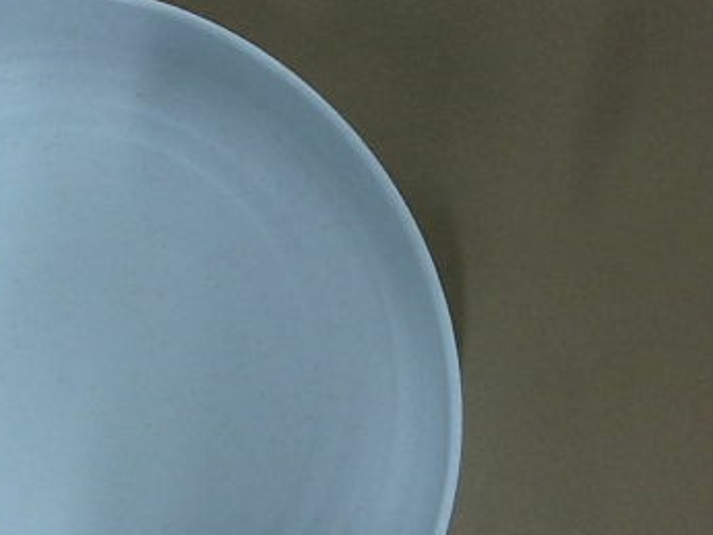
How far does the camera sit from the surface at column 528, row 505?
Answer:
It's about 28.7 cm away.
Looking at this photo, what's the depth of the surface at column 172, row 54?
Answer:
The surface at column 172, row 54 sits about 24.7 cm away.
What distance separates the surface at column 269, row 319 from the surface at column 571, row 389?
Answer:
Roughly 8.6 cm in a straight line.
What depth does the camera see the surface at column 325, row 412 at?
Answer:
It's about 27.4 cm away.
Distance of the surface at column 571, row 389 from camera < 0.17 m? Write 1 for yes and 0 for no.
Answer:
0
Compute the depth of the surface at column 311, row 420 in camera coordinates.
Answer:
That's 27.5 cm.
